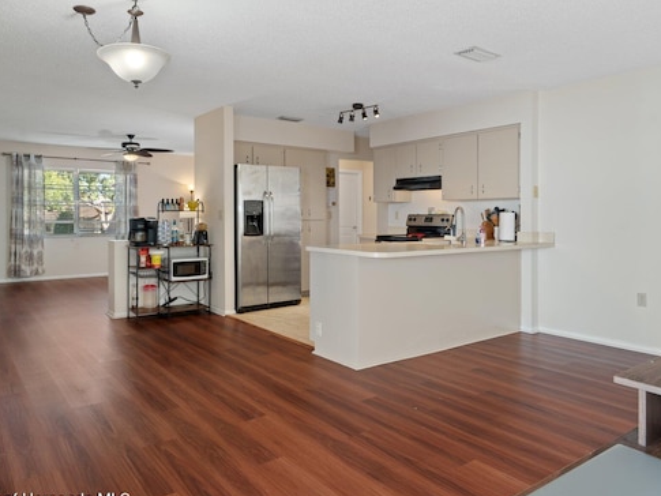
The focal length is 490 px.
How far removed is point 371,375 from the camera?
3.85 m

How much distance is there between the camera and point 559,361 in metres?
4.25

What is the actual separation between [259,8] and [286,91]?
2.14 meters

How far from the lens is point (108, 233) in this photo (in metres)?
10.2

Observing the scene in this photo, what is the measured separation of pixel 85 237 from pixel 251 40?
7.74 metres

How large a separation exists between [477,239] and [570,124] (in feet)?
4.89

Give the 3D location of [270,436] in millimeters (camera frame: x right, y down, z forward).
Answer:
(-338, 1057, 2764)

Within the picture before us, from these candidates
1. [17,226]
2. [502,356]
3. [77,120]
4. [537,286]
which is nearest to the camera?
[502,356]

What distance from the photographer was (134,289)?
20.4ft

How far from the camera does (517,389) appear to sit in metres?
3.56

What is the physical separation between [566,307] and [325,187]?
158 inches

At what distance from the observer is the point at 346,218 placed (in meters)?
8.87

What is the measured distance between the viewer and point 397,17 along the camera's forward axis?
3307 millimetres

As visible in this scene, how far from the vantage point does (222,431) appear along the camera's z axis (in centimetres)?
283

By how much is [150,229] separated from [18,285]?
4.45 meters

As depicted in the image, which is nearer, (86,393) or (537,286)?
(86,393)

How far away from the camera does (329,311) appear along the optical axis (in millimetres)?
4271

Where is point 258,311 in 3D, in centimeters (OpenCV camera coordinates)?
(-95, 83, 643)

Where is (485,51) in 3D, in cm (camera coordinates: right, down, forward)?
(127, -161, 399)

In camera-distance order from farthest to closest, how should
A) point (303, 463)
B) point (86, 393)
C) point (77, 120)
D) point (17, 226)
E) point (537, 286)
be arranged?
point (17, 226), point (77, 120), point (537, 286), point (86, 393), point (303, 463)

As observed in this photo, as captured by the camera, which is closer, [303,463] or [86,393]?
[303,463]

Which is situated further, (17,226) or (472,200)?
(17,226)

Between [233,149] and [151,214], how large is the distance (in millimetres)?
4966
